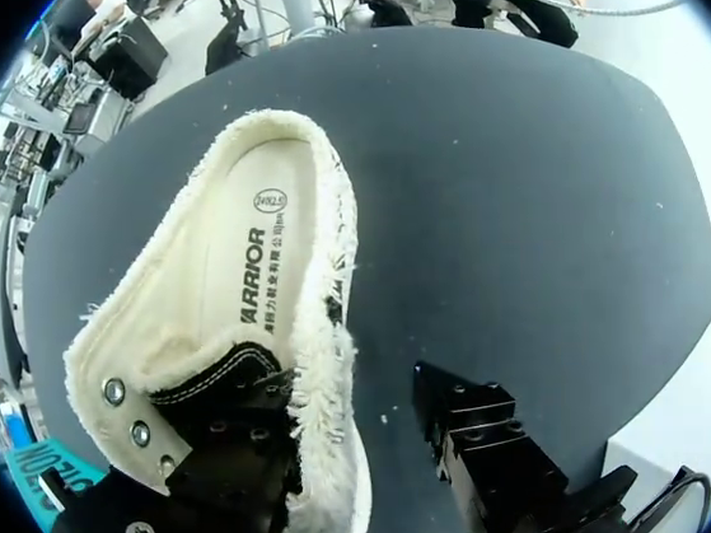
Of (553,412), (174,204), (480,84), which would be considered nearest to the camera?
(174,204)

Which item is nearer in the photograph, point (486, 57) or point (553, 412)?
point (553, 412)

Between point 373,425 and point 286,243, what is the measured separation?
105mm

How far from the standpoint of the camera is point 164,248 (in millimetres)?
89

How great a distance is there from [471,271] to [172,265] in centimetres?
14.4

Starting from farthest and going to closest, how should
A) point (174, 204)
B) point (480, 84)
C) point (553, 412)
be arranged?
1. point (480, 84)
2. point (553, 412)
3. point (174, 204)

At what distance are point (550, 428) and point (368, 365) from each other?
0.13 metres

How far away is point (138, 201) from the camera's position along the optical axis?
0.16 m

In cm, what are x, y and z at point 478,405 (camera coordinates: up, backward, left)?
(-4.4, -7.1, -3.9)

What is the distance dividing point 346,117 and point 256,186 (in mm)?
80

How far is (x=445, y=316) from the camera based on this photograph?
0.435ft

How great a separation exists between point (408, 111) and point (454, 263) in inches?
3.99

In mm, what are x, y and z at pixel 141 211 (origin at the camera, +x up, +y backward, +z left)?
(43, -157, 166)

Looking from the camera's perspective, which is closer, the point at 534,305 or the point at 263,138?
the point at 263,138

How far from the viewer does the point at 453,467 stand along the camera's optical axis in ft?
0.20

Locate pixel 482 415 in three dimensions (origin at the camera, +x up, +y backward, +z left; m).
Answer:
(-0.047, -0.069, -0.040)

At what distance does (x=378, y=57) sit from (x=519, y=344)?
0.720ft

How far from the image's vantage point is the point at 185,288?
0.10m

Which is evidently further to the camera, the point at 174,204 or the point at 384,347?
the point at 384,347

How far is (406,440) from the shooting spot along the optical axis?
125mm

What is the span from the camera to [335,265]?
75 millimetres

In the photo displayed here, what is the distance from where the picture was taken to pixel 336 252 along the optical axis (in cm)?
7.8

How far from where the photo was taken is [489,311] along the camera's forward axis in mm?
131
